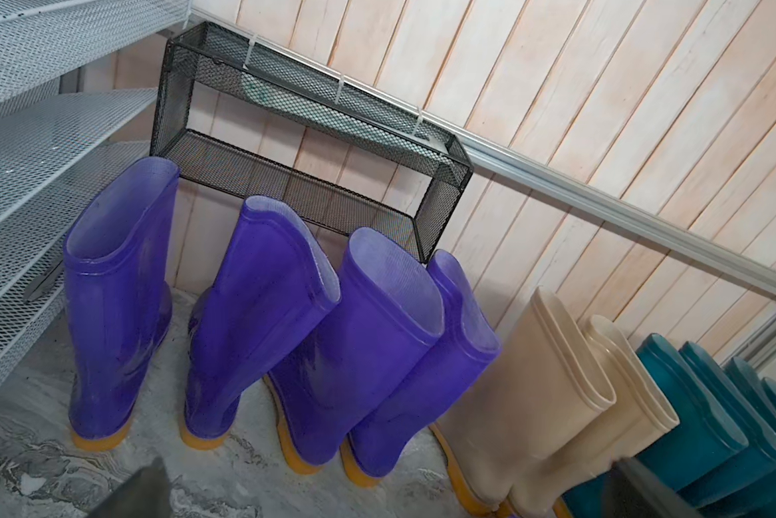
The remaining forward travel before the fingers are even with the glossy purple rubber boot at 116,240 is 24 centimeters.
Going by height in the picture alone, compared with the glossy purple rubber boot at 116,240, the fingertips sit lower.
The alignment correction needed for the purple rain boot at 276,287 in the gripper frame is 11 centimeters left and 17 centimeters down.
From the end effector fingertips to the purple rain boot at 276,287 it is 38 centimeters.
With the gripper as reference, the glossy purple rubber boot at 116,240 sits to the left.
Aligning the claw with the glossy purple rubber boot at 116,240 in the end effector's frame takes 21 centimeters left and 8 centimeters down.
